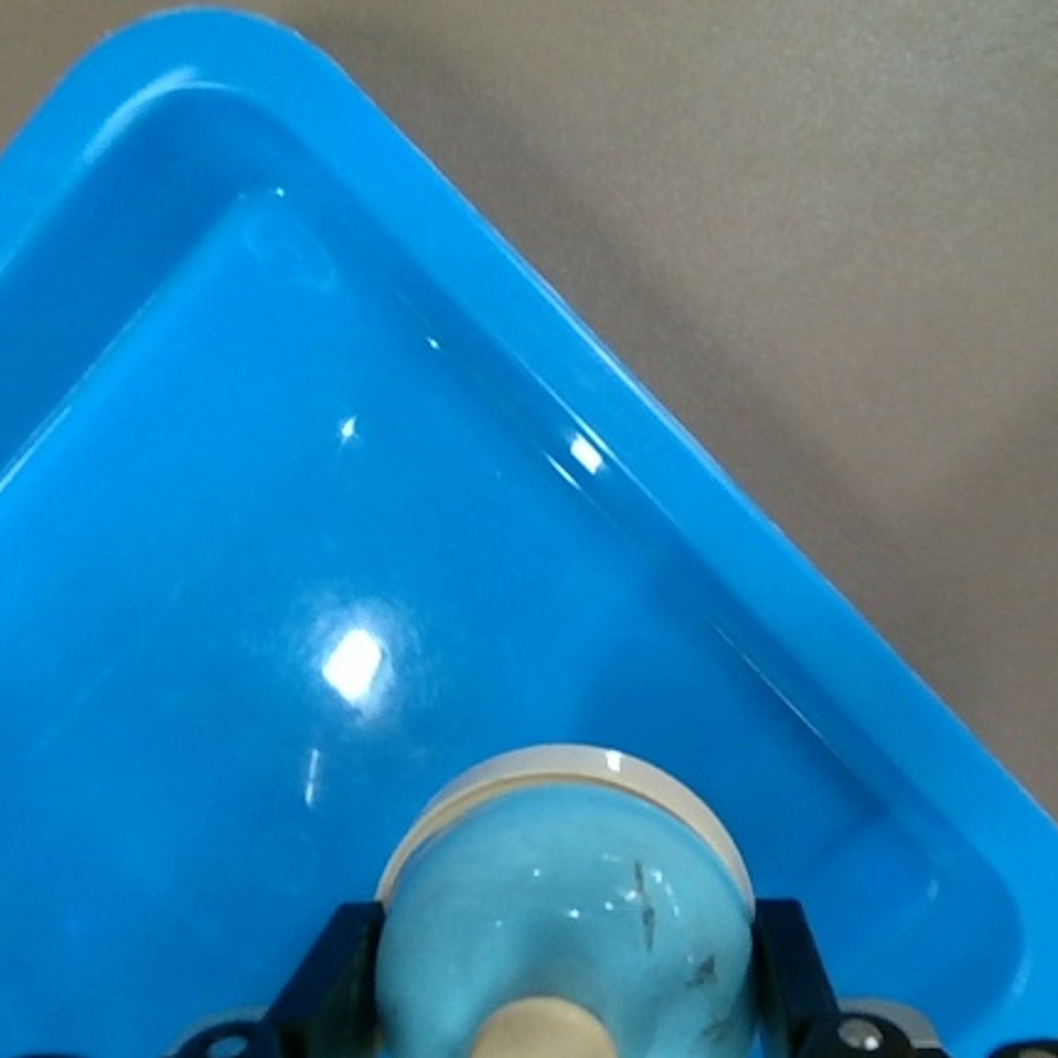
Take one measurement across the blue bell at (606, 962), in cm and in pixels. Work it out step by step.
Physical span ~ 5.4 cm
Opposite edges: (377, 962), (751, 962)
Span in the image = 751 - 377 = 374 px
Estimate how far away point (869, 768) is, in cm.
20.0
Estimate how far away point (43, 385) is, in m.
0.205
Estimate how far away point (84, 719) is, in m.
0.226
